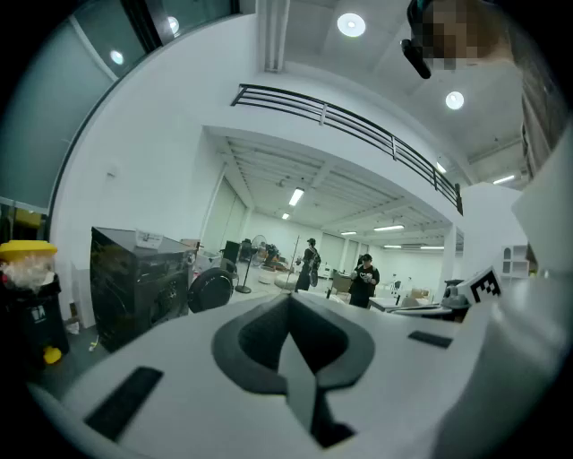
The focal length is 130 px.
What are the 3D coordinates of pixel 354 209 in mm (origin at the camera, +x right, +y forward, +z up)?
(2047, 3877, 573)

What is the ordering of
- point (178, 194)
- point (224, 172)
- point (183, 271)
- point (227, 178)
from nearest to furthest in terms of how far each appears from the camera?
1. point (183, 271)
2. point (178, 194)
3. point (224, 172)
4. point (227, 178)

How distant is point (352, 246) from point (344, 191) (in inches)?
135.21

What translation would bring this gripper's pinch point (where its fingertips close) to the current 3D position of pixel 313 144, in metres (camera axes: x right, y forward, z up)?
(0.343, 1.502, 1.159)

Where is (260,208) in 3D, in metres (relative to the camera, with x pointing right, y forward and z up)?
(-1.138, 5.725, 0.845)

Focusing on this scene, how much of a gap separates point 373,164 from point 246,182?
3.454m

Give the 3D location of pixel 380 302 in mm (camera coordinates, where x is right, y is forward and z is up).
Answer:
(1536, 1813, -1238)

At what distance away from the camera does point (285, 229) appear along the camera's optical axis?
18.810 ft

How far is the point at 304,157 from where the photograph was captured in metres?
2.203

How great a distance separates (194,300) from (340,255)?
18.572ft

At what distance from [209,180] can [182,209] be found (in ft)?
2.638

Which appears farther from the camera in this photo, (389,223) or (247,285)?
(389,223)

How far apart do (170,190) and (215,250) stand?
2.640 m

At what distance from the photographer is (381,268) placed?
17.794ft

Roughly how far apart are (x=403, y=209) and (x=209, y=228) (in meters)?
4.844

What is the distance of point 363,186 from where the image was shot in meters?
2.556

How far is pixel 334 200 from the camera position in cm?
365.8

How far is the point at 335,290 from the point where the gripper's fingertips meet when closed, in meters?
5.274

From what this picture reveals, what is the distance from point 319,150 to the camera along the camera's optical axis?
163.2 cm

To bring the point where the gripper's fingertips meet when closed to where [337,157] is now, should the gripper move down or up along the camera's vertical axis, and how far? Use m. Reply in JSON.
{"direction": "up", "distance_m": 1.022}

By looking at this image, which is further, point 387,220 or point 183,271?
point 387,220

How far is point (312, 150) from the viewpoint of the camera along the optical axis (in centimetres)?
167.4

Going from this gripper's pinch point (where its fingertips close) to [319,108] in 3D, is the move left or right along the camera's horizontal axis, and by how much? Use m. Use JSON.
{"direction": "right", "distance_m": 0.502}

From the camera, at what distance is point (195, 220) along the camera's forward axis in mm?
2139

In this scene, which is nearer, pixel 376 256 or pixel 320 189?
pixel 320 189

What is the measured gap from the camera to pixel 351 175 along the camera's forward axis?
7.588 feet

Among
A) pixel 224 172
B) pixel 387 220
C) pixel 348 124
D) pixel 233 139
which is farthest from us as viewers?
pixel 387 220
